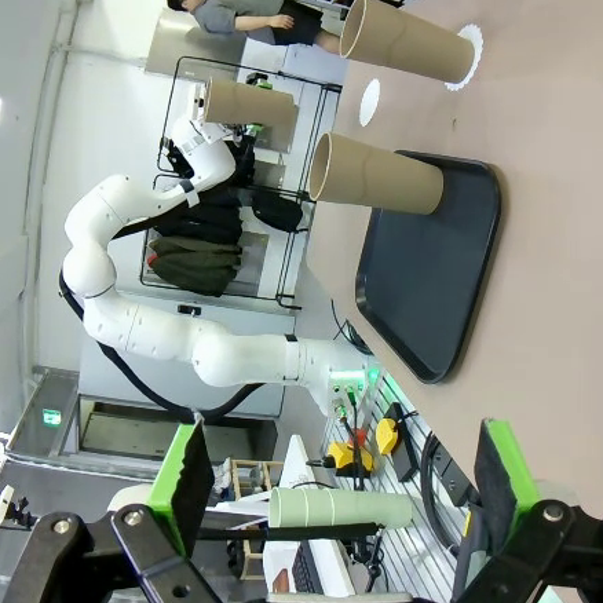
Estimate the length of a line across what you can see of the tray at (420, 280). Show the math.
Actual size ~ 26.3 cm
Edges: (400, 356), (451, 159)
Size in pixels = sqrt((451 - 400)**2 + (356 - 159)**2) = 203 px
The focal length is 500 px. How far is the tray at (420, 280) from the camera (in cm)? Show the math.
Distance from the camera = focal length * actual size / size in pixels = 500 * 26.3 / 203 = 64.8 cm
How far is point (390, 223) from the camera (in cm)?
76.5
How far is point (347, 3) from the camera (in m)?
3.131
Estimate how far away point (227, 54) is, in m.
3.861
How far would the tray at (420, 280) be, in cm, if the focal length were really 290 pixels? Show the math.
Distance from the camera = focal length * actual size / size in pixels = 290 * 26.3 / 203 = 37.6 cm
